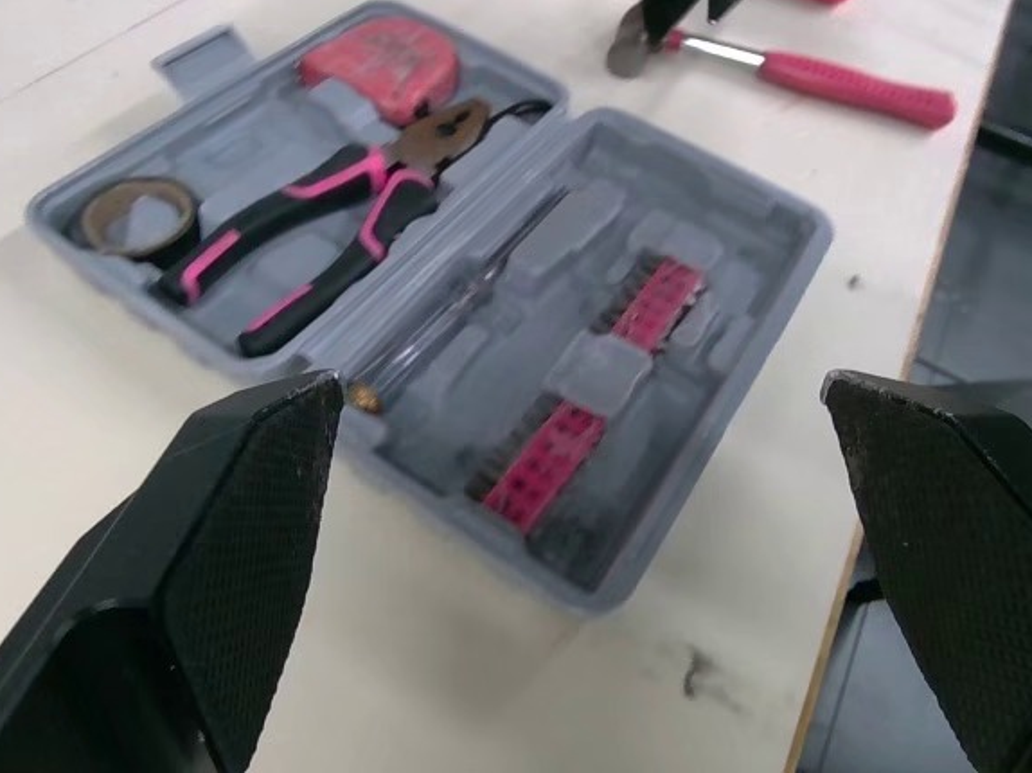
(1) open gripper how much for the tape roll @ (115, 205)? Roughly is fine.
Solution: The tape roll @ (115, 205) measures 4 cm across.
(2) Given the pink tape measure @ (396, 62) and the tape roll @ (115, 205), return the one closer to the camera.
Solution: In the comparison between the pink tape measure @ (396, 62) and the tape roll @ (115, 205), the closer to the camera is the tape roll.
